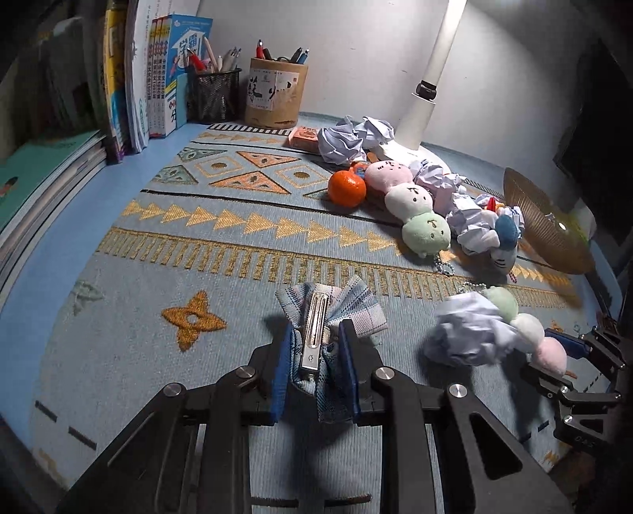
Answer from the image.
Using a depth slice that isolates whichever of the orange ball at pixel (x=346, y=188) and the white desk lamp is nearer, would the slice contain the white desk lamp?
no
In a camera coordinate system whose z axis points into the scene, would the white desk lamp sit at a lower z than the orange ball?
no
